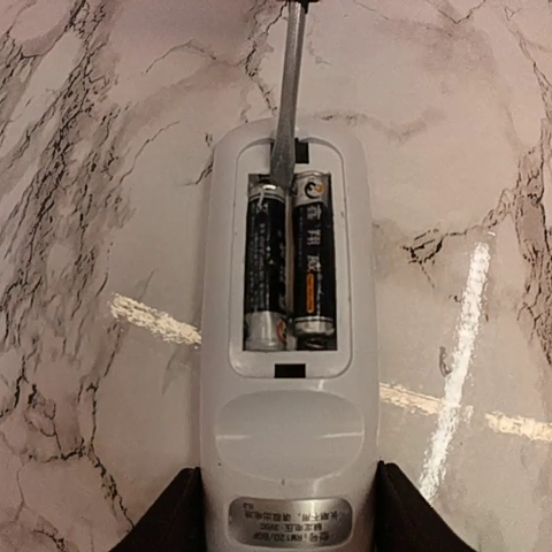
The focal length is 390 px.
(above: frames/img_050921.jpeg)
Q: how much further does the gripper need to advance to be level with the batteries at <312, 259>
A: 0.021 m
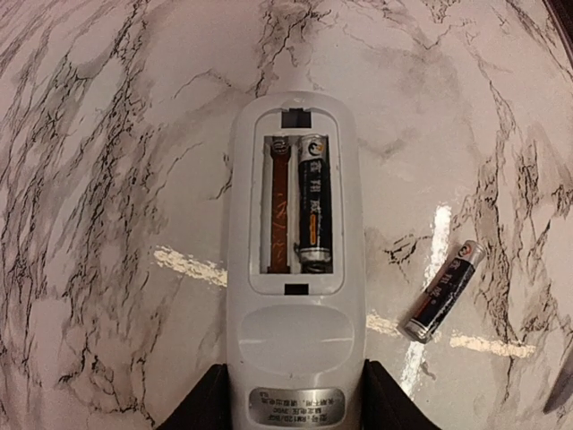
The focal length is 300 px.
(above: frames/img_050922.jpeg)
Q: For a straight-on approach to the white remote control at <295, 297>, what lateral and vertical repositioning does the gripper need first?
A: 0.000 m left, 0.032 m up
